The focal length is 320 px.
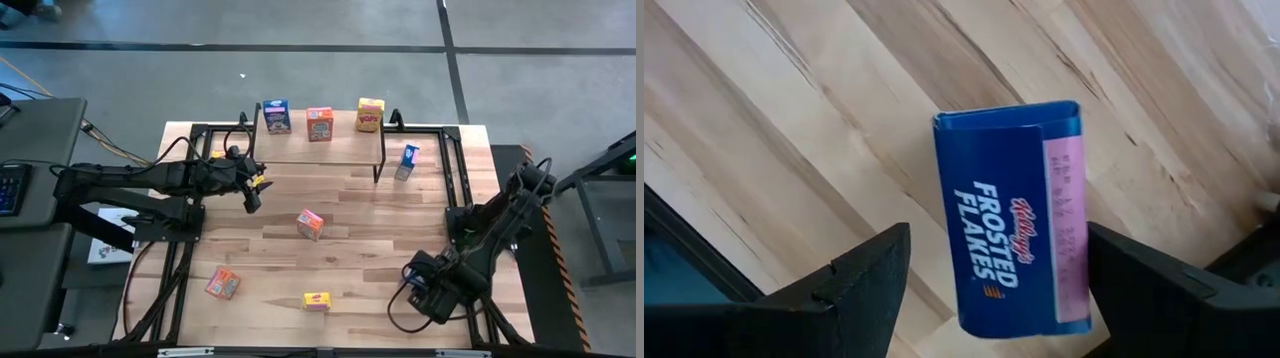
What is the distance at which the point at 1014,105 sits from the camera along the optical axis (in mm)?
210

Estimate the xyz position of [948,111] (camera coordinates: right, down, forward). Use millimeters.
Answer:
(-13, -44, 211)

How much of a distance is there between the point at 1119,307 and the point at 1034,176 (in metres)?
0.040

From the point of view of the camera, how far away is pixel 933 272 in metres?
0.230

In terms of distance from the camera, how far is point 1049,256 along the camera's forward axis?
0.092 m

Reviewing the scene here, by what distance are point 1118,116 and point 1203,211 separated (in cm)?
9.0

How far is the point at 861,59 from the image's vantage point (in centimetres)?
20.2

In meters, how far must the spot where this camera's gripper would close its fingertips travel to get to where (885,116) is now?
0.133

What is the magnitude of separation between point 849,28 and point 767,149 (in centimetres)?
9.7

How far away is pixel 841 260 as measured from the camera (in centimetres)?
7.7

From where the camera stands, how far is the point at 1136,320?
0.076 metres

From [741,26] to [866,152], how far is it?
0.108 metres

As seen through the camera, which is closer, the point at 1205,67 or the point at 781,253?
the point at 1205,67

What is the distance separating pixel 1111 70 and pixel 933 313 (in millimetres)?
206

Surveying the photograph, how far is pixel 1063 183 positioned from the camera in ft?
0.286

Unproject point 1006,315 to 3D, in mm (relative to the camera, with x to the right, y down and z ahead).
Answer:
(11, 40, 95)

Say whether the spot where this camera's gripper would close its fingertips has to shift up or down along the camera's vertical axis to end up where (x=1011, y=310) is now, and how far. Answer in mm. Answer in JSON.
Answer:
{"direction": "down", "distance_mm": 20}

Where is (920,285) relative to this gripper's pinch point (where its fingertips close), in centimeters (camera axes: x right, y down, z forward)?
(-4.5, 5.7, 12.2)

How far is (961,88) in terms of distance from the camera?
0.205 meters

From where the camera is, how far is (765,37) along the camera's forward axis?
20.0 cm

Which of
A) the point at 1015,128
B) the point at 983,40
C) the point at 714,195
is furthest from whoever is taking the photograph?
the point at 714,195

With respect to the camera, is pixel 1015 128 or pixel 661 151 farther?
pixel 661 151

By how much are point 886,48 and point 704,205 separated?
16.7cm

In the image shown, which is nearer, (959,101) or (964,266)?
(964,266)

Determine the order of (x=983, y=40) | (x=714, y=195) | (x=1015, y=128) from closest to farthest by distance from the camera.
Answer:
(x=1015, y=128) → (x=983, y=40) → (x=714, y=195)

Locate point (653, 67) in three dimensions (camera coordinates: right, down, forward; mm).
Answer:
(-202, -72, 204)

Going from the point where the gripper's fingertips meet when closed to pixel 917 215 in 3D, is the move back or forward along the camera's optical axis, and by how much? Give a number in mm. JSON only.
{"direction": "forward", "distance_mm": 113}
